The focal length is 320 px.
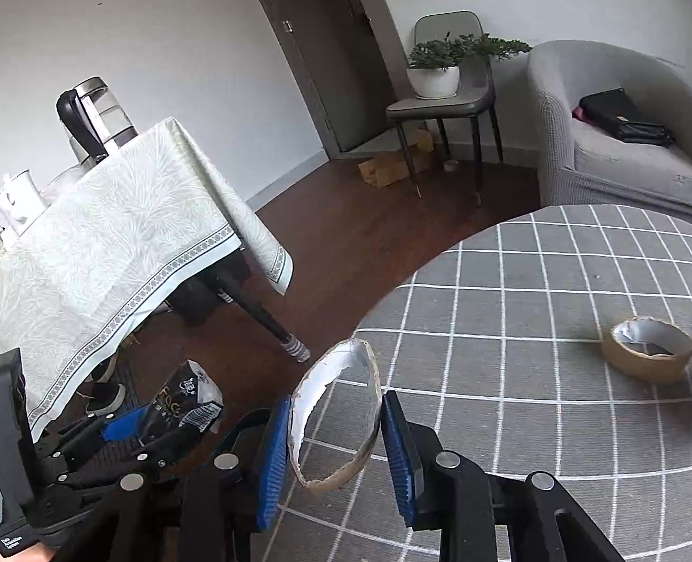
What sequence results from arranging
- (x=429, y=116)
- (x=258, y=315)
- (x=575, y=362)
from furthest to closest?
(x=429, y=116), (x=258, y=315), (x=575, y=362)

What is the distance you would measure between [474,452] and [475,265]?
13.7 centimetres

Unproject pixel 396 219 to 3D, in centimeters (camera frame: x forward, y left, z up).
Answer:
(133.6, -21.3, 26.1)

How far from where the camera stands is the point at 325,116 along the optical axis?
213.8 cm

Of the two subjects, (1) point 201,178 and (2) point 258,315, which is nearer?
(1) point 201,178

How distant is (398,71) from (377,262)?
6.900 ft

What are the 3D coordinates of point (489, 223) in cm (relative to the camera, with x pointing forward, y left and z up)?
(111.7, -53.6, 22.4)

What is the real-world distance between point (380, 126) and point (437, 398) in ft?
8.900

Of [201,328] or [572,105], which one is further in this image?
[201,328]

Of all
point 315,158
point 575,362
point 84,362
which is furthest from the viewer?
point 315,158

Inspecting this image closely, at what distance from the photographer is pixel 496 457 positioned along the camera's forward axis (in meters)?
0.124

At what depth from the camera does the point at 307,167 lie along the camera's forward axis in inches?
86.71

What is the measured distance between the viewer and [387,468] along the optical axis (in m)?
0.138

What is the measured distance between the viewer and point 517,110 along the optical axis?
46.68 inches

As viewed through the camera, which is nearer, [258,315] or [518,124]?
[258,315]

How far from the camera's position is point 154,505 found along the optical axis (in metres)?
0.055

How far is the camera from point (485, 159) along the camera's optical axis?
1503 mm

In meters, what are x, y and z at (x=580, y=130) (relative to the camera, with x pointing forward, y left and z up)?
(0.732, -0.733, 0.498)

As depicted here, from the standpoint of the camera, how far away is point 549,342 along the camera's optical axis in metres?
0.159

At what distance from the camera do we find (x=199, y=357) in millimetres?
1084

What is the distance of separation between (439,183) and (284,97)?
1235 millimetres

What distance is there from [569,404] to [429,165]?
5.518 ft

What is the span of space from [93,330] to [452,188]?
1438mm
